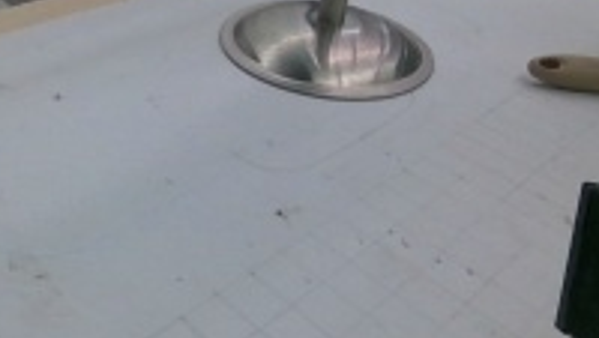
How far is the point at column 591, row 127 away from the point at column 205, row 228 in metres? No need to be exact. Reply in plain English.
The Euclidean distance from the point at column 591, row 127 to the point at column 205, row 228 measures 0.26m.
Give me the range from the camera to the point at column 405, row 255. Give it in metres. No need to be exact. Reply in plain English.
The z-distance from the camera to the point at column 405, row 255 is 0.31m.
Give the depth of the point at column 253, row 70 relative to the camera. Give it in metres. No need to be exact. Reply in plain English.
In camera coordinates, the point at column 253, row 70 has a depth of 0.42m.
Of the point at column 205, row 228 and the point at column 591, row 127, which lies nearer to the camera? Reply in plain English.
Depth-wise, of the point at column 205, row 228 and the point at column 591, row 127, the nearer is the point at column 205, row 228.
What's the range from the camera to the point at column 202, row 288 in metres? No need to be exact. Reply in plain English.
Seen from the camera, the point at column 202, row 288 lies at a depth of 0.27m.
